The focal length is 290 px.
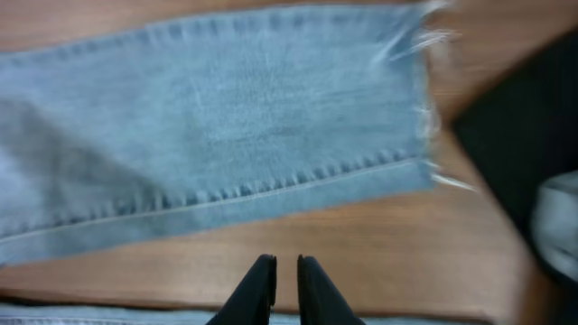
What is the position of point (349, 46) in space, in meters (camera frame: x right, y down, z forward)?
(0.044, -0.080, 0.204)

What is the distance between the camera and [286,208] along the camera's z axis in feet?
0.765

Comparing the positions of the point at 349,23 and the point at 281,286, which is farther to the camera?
the point at 281,286

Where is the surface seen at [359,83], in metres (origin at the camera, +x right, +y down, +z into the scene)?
(0.052, -0.055, 0.208)

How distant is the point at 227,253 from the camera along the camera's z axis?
9.77 inches

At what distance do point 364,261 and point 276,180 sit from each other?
95 millimetres

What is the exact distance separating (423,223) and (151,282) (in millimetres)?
239

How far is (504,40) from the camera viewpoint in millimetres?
190

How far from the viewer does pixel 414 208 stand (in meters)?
0.219

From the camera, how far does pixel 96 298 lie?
0.909 ft

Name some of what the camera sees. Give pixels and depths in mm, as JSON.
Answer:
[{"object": "black garment", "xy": [523, 162], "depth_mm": 194}]

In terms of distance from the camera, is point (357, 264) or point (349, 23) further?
point (357, 264)

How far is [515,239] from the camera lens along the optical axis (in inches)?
8.41

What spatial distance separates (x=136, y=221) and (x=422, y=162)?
0.239 m

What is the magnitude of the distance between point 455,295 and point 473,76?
0.166 m

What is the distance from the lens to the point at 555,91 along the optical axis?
0.184 m

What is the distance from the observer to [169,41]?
0.723 feet

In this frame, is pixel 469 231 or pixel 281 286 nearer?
pixel 469 231
